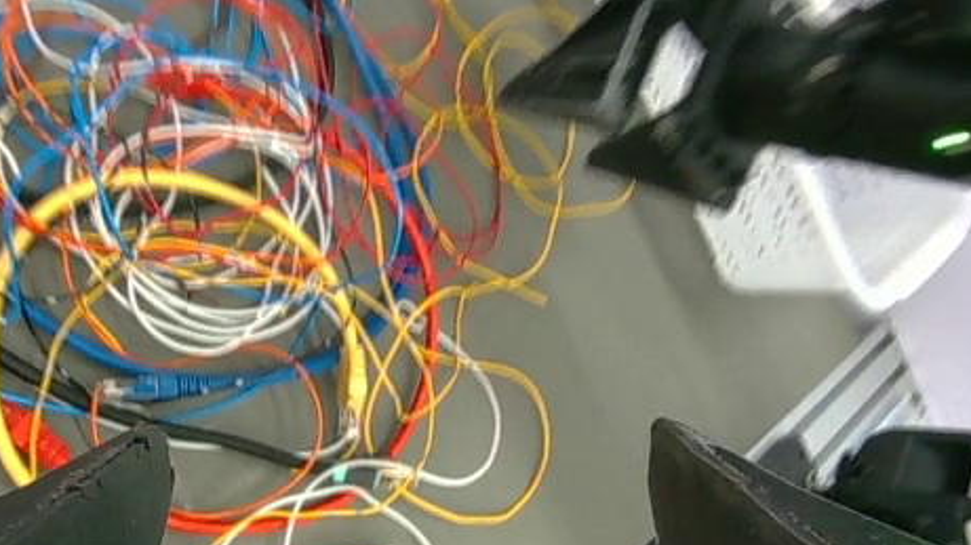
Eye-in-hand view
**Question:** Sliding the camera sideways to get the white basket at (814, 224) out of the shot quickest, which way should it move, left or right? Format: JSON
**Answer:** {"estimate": "left"}

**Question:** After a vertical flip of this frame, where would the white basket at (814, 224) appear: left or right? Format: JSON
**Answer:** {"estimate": "right"}

